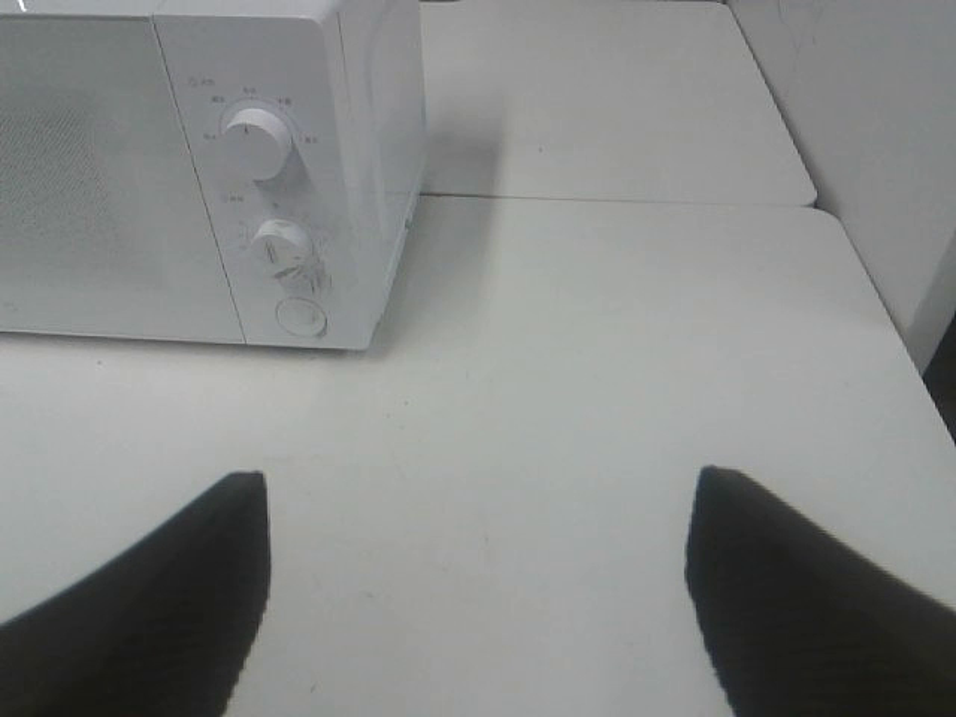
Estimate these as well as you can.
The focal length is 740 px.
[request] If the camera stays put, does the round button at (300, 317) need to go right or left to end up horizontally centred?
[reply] Right
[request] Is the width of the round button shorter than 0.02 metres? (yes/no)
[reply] No
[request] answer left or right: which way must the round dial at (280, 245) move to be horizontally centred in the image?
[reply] Right
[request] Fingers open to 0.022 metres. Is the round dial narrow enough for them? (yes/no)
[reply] No
